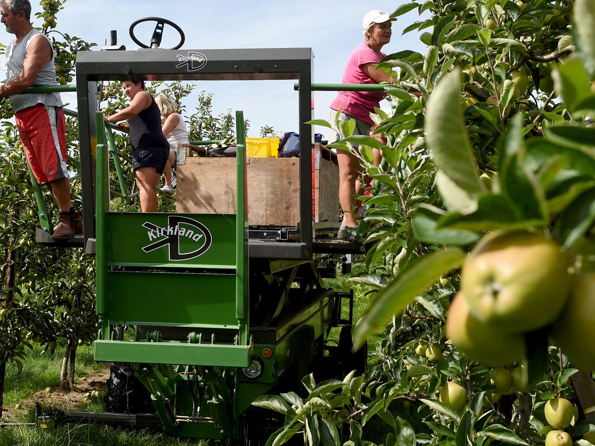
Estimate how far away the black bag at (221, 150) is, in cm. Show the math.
Opposite edges: (206, 150), (236, 150)
Actual size ≈ 24.8 cm
Size in the image = 236 − 206 = 30 px
Focal length ≈ 620 px
Depth = focal length × actual size ÷ size in the image = 620 × 24.8 ÷ 30 = 512.5 cm
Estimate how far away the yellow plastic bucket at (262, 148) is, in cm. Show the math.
Opposite edges: (246, 146), (278, 146)
Actual size ≈ 26.2 cm
Size in the image = 278 − 246 = 32 px
Depth = focal length × actual size ÷ size in the image = 620 × 26.2 ÷ 32 = 507.6 cm
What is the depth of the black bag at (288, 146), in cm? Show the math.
Opposite edges: (289, 132), (289, 157)
Actual size ≈ 20.7 cm
Size in the image = 157 − 132 = 25 px
Depth = focal length × actual size ÷ size in the image = 620 × 20.7 ÷ 25 = 513.4 cm
